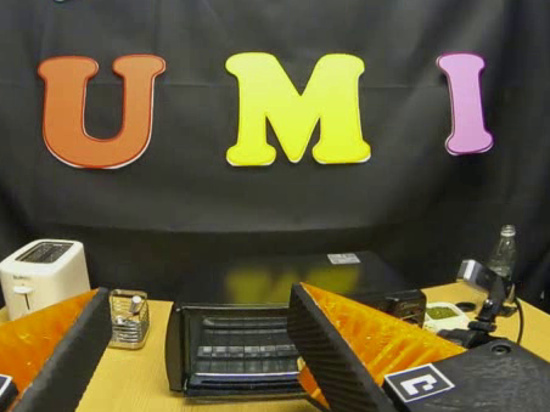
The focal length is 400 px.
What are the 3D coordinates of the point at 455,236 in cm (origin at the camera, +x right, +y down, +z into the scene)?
(46.6, 11.0, 93.2)

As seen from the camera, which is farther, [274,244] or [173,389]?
[274,244]

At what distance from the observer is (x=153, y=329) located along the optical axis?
2.182 ft

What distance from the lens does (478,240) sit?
931mm

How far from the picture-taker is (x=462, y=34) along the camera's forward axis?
2.829ft

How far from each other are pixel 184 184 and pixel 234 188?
0.355 feet

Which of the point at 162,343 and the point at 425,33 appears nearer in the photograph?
the point at 162,343

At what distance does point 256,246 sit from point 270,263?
0.25m

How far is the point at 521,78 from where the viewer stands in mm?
859

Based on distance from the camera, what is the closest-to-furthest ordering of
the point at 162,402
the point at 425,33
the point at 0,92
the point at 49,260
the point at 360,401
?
the point at 360,401, the point at 162,402, the point at 49,260, the point at 0,92, the point at 425,33

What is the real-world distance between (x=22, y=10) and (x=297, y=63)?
707mm

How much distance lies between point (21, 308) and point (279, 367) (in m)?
0.42

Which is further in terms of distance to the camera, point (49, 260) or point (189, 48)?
point (189, 48)

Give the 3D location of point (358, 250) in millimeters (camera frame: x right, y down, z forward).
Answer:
(195, 124, 893)

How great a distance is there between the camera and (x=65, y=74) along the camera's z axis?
73.8 cm

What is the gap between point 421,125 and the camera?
34.23 inches

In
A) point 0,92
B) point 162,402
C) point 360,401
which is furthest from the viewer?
point 0,92

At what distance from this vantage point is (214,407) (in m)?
0.47

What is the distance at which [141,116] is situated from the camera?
2.589ft

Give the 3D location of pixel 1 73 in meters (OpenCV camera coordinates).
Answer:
(-0.629, -0.323, 0.686)

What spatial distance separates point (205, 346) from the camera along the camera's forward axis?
56.7 centimetres

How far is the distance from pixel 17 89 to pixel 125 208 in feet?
1.35

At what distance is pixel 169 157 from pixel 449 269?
30.42 inches
